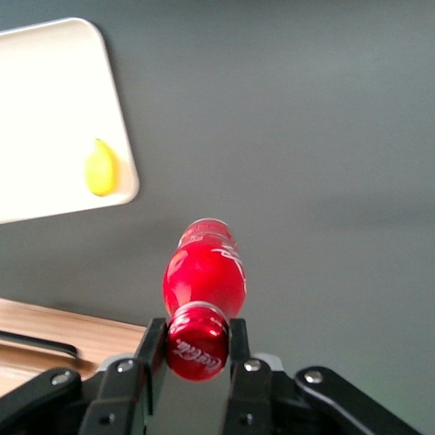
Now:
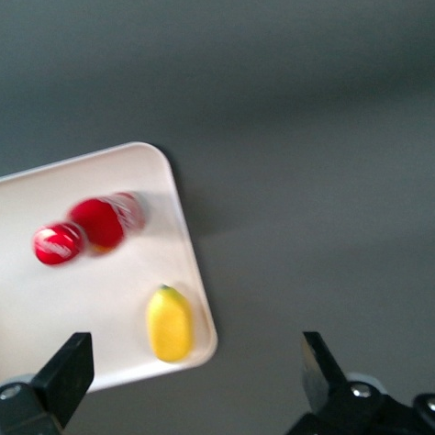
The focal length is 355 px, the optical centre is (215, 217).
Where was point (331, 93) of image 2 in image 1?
out of view
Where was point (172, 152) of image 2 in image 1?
[106, 29]
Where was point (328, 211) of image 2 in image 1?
[229, 90]
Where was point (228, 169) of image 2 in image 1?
[150, 47]
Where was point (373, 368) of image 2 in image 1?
[257, 220]
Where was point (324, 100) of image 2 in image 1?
out of view
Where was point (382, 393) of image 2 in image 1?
on the gripper
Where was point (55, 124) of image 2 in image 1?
out of view
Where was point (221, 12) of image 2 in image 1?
out of view
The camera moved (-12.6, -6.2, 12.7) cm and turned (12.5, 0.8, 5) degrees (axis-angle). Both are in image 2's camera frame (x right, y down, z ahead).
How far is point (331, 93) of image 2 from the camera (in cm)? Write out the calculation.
In image 1: out of view, so can't triangulate
Estimated depth ≈ 39.1 cm
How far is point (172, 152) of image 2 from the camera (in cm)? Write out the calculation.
In image 1: (106, 29)
Lens distortion: small
Corrected for the turn = (106, 29) rotated by (-12.5, -0.8, -5) degrees = (98, 128)
Disparity in x = 98 - 172 = -74 px
Pixels from centre = 98 - 215 = -117 px
Depth = (focal length * move right - pixels from centre * move ahead) / disparity = (355 * (-12.6) - (-117) * 12.7) / (-74) = (-4473 - (-1485.9)) / (-74) = -2987.1 / (-74) = 40.4 cm
